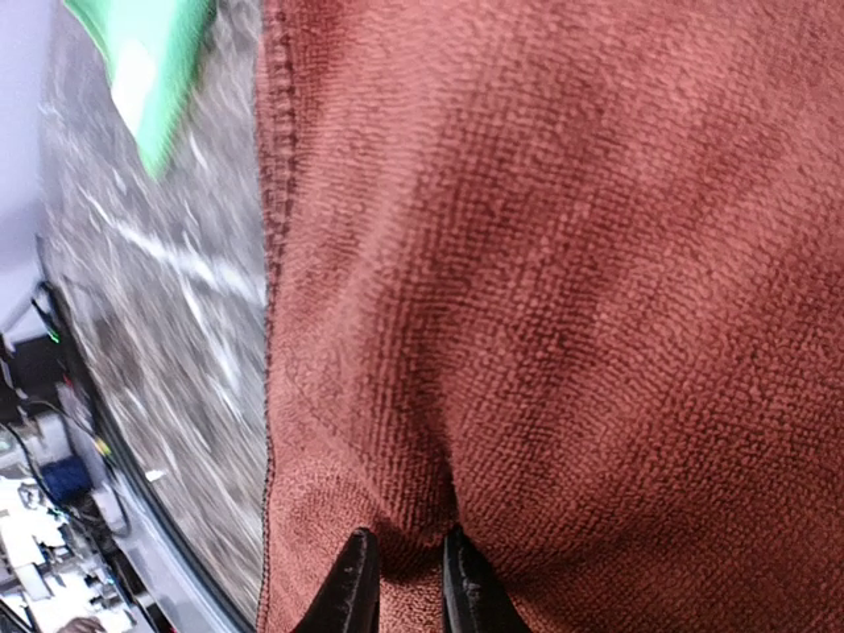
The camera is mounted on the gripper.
Tell me whether the cloth at pixel 555,220 is left or right of the small white tag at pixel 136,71 in the image.
Answer:
right
Image question: is the small white tag up or down from the cloth at pixel 555,220?
Answer:
up
Does the green towel at pixel 148,40 have to be shifted right or left in the frame to come in line with the gripper?
Answer:
right
To get the cloth at pixel 555,220 over to the small white tag, would it have to move closer to the camera or farther from the camera?
Answer:
farther
With the cloth at pixel 555,220 as the fixed target, is the green towel at pixel 148,40 moved down or up in the image?
Answer:
down
